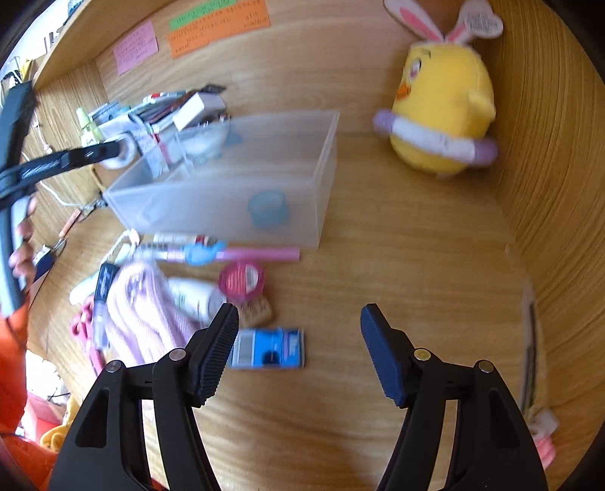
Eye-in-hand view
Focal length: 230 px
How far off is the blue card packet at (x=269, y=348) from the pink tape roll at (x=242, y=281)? 51 mm
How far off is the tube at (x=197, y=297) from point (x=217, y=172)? 237 mm
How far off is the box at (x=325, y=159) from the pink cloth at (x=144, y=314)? 180 mm
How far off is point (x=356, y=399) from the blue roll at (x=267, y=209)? 147 mm
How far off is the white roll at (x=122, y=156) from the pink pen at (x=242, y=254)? 171 mm
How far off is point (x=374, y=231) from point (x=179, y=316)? 177 mm
